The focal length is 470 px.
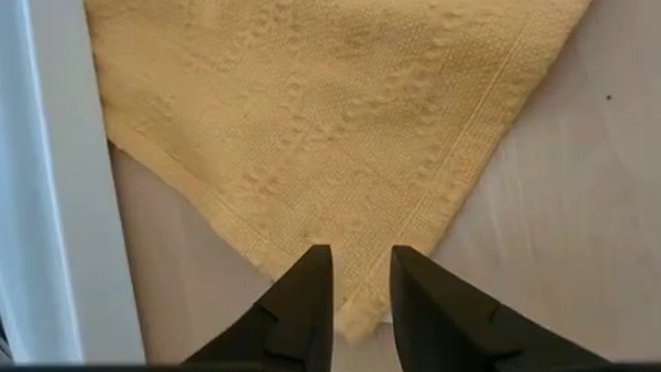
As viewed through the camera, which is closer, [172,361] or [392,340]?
[392,340]

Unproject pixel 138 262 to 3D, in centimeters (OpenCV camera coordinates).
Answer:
(-9.4, 3.8, 22.7)

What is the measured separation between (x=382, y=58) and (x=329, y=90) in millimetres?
27

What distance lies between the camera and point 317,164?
0.201 m

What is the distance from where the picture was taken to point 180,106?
22.3 centimetres

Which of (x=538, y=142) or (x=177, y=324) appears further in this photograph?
(x=177, y=324)

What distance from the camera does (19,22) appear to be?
0.269 metres

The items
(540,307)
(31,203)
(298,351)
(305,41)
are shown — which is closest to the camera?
(298,351)

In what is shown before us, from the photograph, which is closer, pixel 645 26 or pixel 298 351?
pixel 298 351

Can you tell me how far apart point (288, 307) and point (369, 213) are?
0.394ft

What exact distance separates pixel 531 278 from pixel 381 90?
0.301ft

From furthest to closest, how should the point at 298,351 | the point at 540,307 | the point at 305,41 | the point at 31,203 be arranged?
the point at 31,203, the point at 305,41, the point at 540,307, the point at 298,351

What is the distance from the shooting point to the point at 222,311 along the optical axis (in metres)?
0.211

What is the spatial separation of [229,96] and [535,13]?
0.130 metres

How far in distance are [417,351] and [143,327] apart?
17.5 cm

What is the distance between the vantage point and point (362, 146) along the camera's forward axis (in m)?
0.196

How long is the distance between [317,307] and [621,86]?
15.6 centimetres

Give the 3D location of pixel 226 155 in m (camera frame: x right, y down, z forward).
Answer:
(-0.047, -0.014, 0.209)

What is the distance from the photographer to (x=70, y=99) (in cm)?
21.5

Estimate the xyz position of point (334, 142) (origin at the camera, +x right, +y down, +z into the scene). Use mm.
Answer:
(2, -18, 201)

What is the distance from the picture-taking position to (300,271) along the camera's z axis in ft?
0.294

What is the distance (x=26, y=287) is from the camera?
22.3cm

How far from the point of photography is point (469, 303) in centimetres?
7.6
